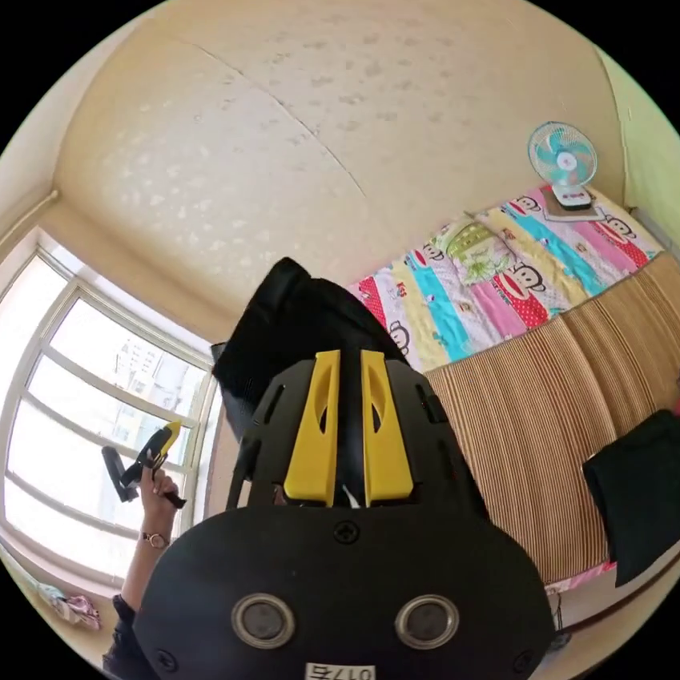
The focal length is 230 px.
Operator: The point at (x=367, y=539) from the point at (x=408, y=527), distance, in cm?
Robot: About 1.1 centimeters apart.
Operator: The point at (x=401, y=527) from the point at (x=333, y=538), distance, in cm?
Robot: About 1.7 centimeters apart.
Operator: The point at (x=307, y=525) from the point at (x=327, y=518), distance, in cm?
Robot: About 0.5 centimeters apart.
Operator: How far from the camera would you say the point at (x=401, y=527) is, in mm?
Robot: Looks like 41 millimeters.
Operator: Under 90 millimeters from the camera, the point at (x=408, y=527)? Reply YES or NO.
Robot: YES
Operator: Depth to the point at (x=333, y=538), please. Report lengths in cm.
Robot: The camera is 3.9 centimeters from the point at (x=333, y=538).
